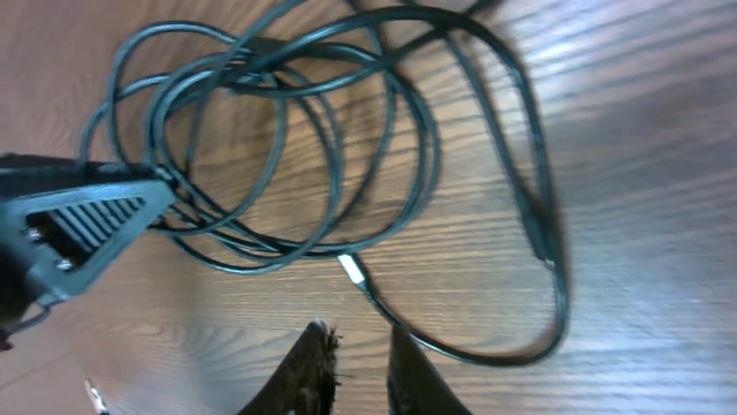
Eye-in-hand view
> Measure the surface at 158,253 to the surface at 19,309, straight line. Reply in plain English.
~22.8 centimetres
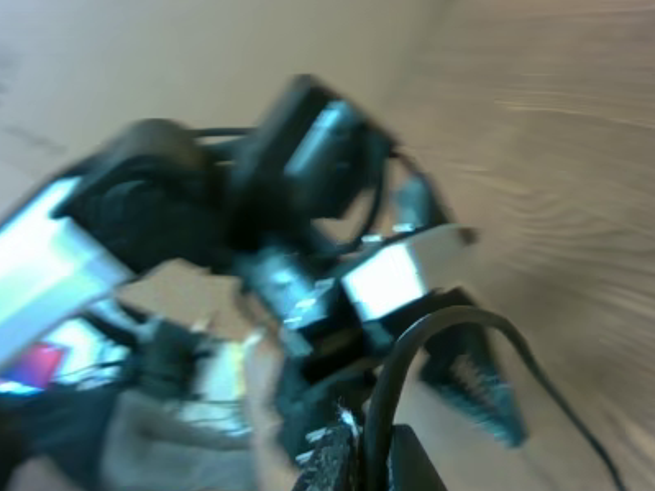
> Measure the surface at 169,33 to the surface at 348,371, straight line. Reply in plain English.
~75.1 centimetres
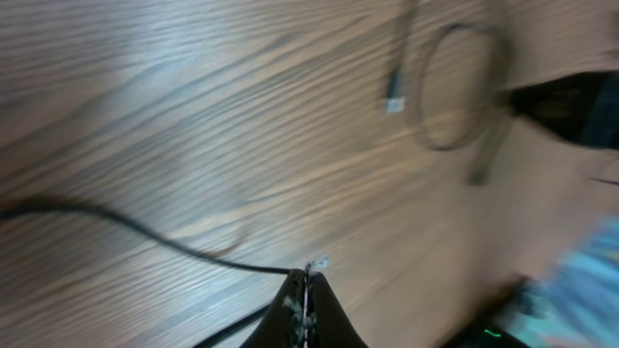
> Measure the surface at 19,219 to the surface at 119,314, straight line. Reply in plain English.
~9.8 centimetres
